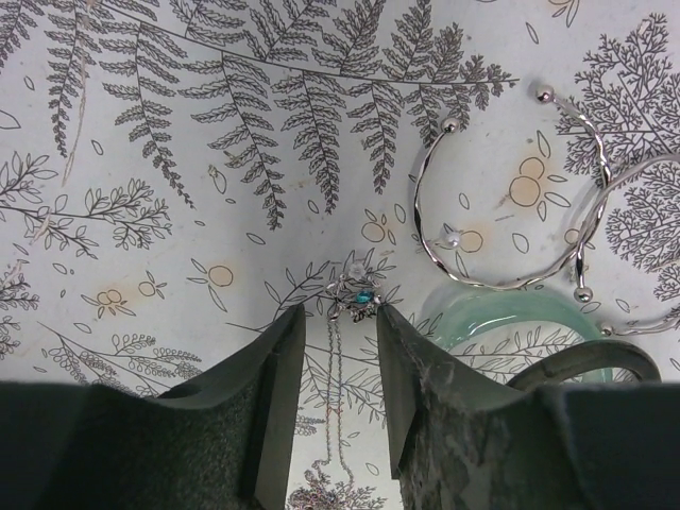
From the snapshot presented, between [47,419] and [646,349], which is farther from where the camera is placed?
[646,349]

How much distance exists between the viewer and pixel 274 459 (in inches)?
3.16

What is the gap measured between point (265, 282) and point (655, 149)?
137mm

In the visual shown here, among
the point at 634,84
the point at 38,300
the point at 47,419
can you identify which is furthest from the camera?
the point at 38,300

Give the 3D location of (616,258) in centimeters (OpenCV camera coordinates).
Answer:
(9.7, 0.0, 14.6)

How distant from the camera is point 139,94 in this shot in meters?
0.127

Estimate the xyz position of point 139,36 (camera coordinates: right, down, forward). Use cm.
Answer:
(-6.1, -6.6, 12.2)

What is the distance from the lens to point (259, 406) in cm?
6.4

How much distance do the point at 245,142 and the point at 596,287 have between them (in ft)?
0.436

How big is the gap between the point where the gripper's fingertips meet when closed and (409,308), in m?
0.025

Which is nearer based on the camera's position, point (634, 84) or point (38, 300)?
point (634, 84)

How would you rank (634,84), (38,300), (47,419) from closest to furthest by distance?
1. (47,419)
2. (634,84)
3. (38,300)

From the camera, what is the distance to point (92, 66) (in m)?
0.125

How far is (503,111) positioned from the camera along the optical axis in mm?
130

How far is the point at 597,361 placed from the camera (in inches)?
5.33

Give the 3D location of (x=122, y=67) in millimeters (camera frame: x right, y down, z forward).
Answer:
(-67, -58, 125)

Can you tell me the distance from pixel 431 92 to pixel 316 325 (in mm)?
88

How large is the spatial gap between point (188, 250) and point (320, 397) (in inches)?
2.98

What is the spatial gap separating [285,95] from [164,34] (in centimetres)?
3.9

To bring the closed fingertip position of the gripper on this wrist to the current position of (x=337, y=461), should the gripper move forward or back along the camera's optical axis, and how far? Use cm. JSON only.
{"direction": "forward", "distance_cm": 2.5}

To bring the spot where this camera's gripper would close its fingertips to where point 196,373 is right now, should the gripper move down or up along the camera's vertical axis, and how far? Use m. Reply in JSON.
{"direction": "down", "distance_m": 0.025}

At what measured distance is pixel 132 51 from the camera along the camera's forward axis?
4.86 inches

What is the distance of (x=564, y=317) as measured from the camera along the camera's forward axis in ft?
0.465

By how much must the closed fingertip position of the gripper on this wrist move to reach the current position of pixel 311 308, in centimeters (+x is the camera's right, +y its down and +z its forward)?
(-1.1, -0.1, 0.2)

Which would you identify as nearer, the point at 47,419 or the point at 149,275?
the point at 47,419

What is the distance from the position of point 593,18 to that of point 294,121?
0.094 m

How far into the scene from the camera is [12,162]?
0.438 ft
